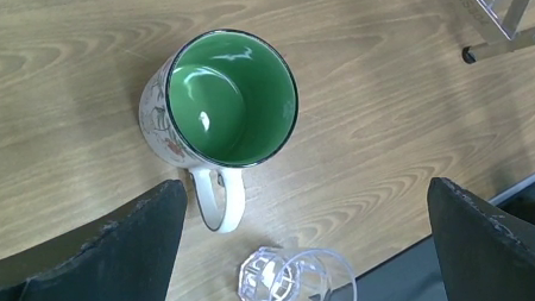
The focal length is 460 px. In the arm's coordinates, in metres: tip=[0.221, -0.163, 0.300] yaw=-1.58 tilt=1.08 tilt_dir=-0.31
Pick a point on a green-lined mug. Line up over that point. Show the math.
Green-lined mug: at (231, 99)
Spot straight below the gripper: (147, 188)
Offset right in the image ≈ 0.071 m
Offset up in the image ≈ 0.082 m
Image right, in the arm's axes = (cos(yaw), sin(yaw)) = (cos(-1.58), sin(-1.58)) = (-0.009, -1.000)
Image up, in the arm's axes = (-sin(yaw), cos(yaw)) = (1.000, -0.009)
Move = offset right × image right + offset up × image up = 0.071 × (-0.009, -1.000) + 0.082 × (1.000, -0.009) = (0.081, -0.072) m
New position = tip + move = (0.221, -0.163) + (0.081, -0.072) = (0.302, -0.235) m
Distance to move = √(0.081² + (-0.072)²) = 0.108 m
Lined up to begin with (within 0.02 m)? 0.108 ≥ 0.02, so no
